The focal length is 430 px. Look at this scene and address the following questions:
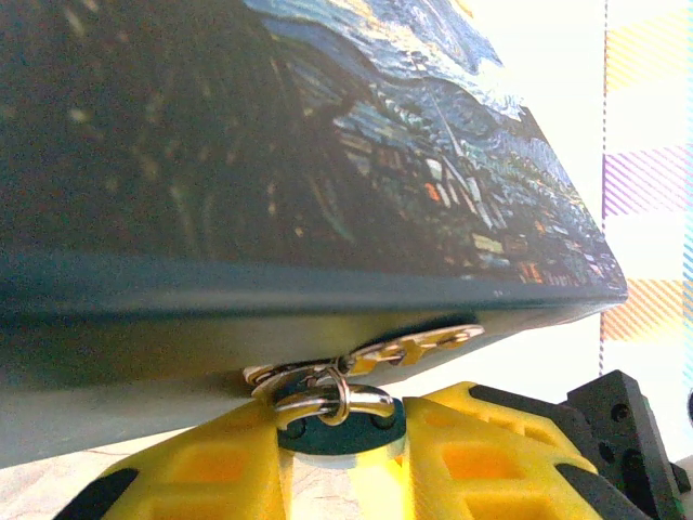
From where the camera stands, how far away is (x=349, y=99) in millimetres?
74

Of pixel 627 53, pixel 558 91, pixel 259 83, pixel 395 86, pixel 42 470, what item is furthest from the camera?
pixel 627 53

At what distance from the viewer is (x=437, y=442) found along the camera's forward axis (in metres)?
0.070

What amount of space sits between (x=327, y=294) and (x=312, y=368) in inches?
1.28

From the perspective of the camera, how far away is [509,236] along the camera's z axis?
0.297ft

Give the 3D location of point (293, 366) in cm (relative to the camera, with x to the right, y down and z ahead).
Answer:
(-0.9, 2.0, 8.1)

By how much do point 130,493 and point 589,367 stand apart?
56.1 centimetres

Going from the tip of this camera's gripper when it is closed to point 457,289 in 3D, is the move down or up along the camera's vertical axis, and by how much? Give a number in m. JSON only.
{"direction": "up", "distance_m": 0.030}

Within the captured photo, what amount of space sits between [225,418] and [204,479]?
0.039 ft

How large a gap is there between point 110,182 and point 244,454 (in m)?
0.048

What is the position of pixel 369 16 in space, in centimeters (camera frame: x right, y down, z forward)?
(0.6, -5.4, 9.3)

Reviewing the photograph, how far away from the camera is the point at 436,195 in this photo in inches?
3.10

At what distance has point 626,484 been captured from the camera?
13.0 centimetres

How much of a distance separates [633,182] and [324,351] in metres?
0.658

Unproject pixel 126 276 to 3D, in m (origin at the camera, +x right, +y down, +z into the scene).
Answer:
(-0.019, 0.001, 0.038)

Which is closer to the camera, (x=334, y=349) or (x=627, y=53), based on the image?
(x=334, y=349)

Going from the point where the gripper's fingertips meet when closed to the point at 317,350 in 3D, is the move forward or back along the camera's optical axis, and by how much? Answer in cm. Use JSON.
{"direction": "back", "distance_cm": 2.2}

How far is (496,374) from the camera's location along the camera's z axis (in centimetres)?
32.8

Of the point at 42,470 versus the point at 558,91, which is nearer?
the point at 42,470

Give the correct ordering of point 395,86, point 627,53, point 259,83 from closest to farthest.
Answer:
point 259,83 → point 395,86 → point 627,53

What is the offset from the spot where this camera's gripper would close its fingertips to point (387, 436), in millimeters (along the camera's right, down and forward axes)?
(8, -2, -13)

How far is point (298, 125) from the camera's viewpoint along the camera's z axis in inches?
2.45

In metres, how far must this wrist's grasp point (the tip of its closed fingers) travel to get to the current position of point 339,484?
0.137

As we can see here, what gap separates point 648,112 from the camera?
1.858 feet

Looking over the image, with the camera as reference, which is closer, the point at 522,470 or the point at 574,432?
the point at 522,470

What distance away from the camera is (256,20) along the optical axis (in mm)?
66
